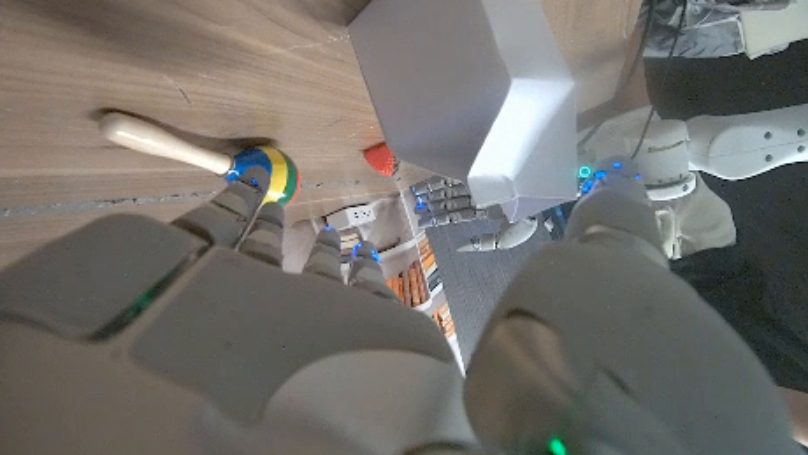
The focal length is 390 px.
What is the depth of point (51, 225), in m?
0.367
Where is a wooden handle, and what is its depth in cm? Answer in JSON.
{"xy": [127, 130], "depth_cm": 22.4}
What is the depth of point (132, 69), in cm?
19.5
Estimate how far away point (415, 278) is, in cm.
114.6
